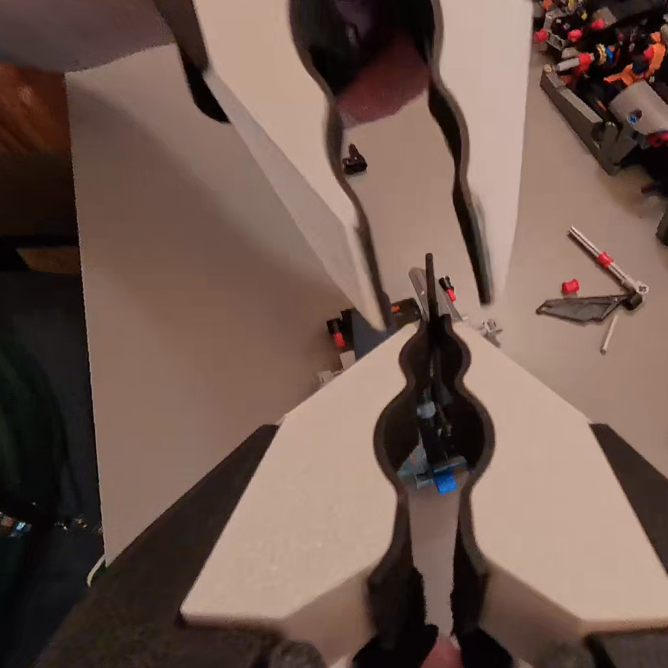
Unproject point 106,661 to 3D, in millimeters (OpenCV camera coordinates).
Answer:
(-24, 37, 62)

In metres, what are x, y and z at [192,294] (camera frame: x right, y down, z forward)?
(-0.076, -0.020, 0.335)

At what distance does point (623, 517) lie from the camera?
68mm

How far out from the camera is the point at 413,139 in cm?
37.2

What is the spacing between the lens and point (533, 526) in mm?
69

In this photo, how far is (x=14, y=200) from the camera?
1.624ft

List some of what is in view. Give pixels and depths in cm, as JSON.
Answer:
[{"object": "red-bushed axle", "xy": [602, 256], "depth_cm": 28.9}]

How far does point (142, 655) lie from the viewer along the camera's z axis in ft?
0.20

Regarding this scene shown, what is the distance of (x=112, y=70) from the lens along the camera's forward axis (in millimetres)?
456

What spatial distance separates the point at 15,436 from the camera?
1.062ft

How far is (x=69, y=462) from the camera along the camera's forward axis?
0.36 meters
